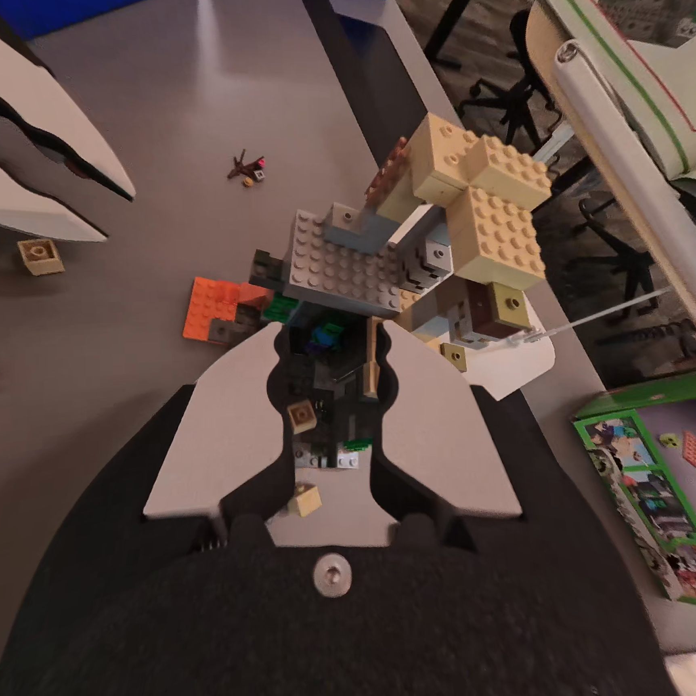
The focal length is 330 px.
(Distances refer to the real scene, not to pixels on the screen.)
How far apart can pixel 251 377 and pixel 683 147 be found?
275 millimetres

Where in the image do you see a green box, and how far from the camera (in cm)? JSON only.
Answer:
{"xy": [658, 484], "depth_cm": 31.7}

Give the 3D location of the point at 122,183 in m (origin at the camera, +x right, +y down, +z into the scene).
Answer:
(-0.114, -0.083, 0.157)

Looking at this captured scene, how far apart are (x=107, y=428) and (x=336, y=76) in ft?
1.51

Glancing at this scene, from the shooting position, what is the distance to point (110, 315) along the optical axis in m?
0.20

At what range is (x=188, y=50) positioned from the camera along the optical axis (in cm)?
31.4

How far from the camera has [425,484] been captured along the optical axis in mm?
67

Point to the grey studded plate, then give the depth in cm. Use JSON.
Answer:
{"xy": [343, 270], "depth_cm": 17.6}

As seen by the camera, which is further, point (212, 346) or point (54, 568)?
point (212, 346)

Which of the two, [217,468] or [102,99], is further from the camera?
[102,99]

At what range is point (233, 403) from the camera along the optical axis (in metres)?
0.09

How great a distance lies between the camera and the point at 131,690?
3.8 centimetres

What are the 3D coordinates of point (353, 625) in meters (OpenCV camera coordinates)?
(0.001, 0.038, 0.045)

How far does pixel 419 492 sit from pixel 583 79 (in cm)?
28.8

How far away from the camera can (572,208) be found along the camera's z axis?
2.24m

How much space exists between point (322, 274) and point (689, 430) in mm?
345

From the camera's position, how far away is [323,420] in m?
0.24

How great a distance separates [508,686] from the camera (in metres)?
0.04

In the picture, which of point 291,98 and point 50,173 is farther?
point 291,98
